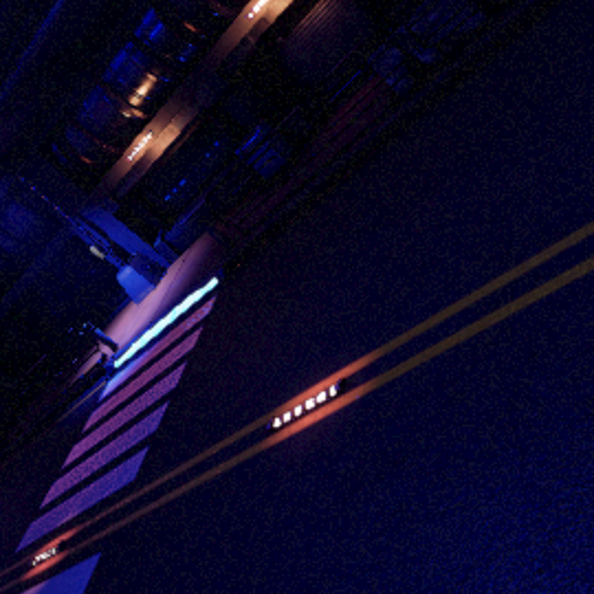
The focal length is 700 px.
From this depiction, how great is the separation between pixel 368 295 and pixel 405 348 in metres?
1.66

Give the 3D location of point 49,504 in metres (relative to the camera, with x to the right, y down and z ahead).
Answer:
(-5.13, 4.29, 13.82)

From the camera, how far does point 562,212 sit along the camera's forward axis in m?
6.95

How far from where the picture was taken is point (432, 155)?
10.6m

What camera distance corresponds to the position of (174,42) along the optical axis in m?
16.6

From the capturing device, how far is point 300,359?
9187 millimetres

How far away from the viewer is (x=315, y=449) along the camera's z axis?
7340 millimetres

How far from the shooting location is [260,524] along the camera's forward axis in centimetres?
714

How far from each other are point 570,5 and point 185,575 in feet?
29.6

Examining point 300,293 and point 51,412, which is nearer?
point 300,293

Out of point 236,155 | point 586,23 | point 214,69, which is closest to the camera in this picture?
point 586,23

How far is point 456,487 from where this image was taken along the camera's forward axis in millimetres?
5438

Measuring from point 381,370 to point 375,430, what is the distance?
0.84m

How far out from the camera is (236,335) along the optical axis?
39.0 feet

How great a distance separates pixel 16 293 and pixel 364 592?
19706mm

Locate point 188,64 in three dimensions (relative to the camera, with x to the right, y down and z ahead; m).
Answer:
(-2.81, -5.79, 17.48)

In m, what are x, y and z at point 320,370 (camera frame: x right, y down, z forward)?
(0.22, 0.89, 8.53)

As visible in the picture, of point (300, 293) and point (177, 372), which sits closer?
point (300, 293)

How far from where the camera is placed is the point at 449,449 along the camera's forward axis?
228 inches

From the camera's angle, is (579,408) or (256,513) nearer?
(579,408)

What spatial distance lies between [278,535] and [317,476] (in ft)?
2.25

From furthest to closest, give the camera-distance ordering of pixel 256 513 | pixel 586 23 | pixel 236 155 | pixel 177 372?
pixel 236 155 → pixel 177 372 → pixel 586 23 → pixel 256 513

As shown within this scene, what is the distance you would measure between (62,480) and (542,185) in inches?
441
